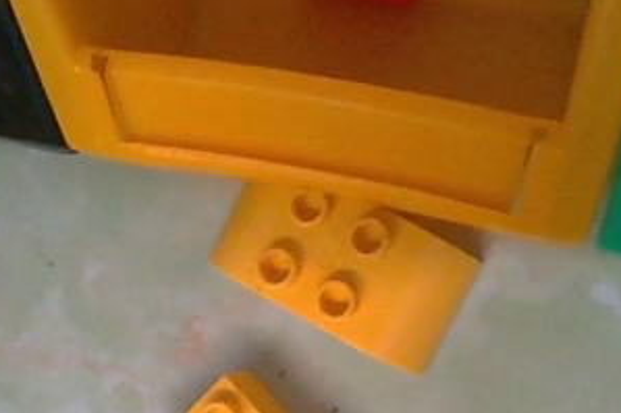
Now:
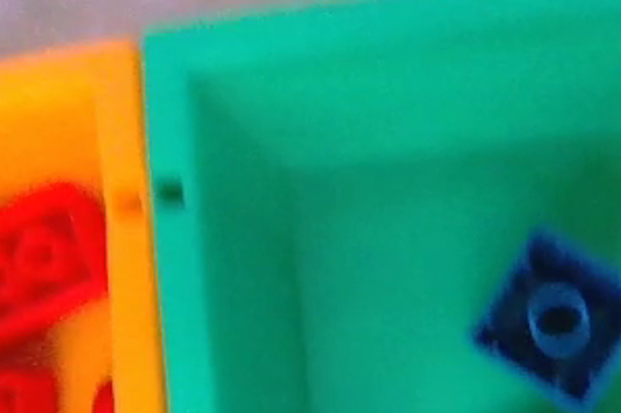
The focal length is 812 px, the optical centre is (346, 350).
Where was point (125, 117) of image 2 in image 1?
out of view
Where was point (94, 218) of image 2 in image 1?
out of view
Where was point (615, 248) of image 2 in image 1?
out of view
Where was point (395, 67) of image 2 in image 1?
out of view
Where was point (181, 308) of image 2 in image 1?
out of view
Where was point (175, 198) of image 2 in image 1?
out of view
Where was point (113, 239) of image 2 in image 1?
out of view
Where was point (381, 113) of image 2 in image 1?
out of view
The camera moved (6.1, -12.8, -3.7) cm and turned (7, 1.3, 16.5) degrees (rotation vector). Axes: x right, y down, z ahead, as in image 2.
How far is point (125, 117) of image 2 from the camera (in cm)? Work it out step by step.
Match in image 1: out of view, so can't triangulate
Estimated depth ≈ 16.7 cm
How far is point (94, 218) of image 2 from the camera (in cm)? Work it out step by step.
Match in image 1: out of view, so can't triangulate
Estimated depth ≈ 22.9 cm
